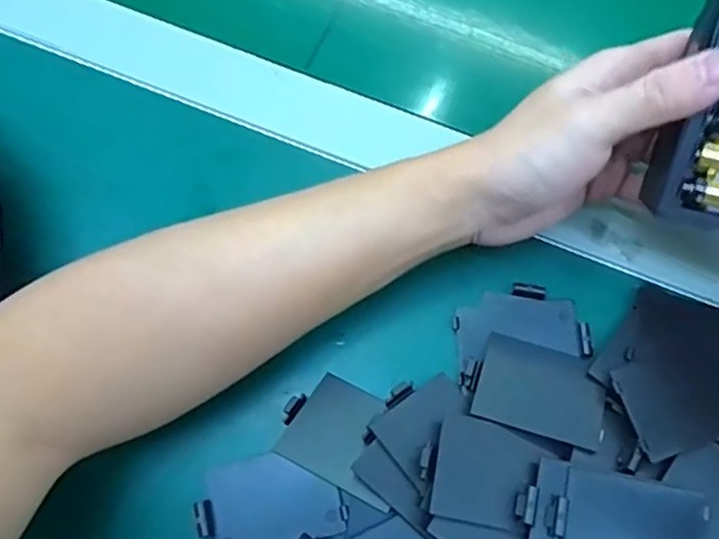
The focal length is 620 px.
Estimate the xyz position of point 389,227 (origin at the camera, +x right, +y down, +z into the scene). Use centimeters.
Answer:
(1.4, -1.7, 27.1)

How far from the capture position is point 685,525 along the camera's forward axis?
0.24m

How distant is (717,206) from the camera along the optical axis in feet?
0.80

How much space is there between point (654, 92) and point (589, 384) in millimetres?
134

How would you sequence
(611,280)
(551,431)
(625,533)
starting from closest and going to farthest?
1. (625,533)
2. (551,431)
3. (611,280)

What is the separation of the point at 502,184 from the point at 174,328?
145mm

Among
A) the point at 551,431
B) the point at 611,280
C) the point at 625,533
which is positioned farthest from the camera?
the point at 611,280

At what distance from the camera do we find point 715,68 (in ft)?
0.71

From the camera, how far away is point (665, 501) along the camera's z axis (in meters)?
0.25

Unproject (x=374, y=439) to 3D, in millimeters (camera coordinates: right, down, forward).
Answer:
(7, 76, 270)

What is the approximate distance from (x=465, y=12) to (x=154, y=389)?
1.02 metres

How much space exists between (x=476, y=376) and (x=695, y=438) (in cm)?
10.6

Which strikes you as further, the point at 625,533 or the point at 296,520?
the point at 296,520

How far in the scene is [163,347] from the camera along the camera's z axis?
0.842 feet

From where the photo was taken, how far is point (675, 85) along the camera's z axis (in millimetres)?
223

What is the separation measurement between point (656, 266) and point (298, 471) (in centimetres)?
20.7

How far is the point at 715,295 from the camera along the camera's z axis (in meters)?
0.29

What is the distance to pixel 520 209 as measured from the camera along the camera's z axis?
26.9cm

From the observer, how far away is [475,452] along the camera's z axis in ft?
0.86

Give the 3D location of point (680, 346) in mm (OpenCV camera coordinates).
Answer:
(159, 38, 285)

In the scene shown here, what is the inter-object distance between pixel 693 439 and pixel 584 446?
52mm

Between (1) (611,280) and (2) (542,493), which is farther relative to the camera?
(1) (611,280)
